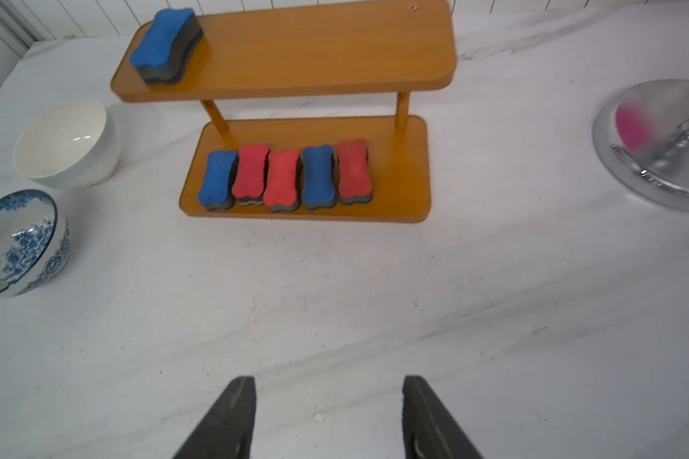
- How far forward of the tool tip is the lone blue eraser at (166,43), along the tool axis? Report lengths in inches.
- Looks like 9.2 in.
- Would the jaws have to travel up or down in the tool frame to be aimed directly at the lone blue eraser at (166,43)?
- In the tool frame, the vertical direction toward the lone blue eraser at (166,43) is up.
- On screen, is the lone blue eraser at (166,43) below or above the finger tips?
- In the photo, the lone blue eraser at (166,43) is above the finger tips.
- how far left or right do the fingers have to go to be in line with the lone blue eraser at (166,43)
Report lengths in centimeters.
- Roughly 13.9 cm to the left for the lone blue eraser at (166,43).
